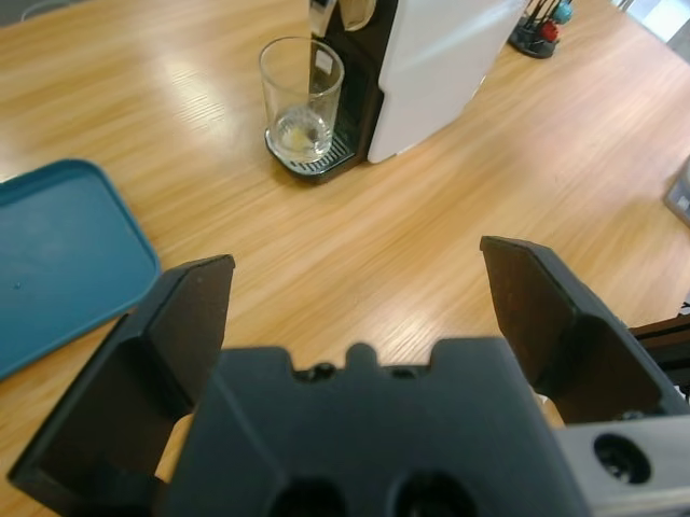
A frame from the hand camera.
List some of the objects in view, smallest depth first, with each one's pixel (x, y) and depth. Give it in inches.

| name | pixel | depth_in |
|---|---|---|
| black and white coffee machine | [412, 67] | 10.9 |
| blue tray | [73, 257] | 11.0 |
| clear drinking glass | [302, 78] | 12.6 |
| black pod holder | [536, 33] | 21.0 |

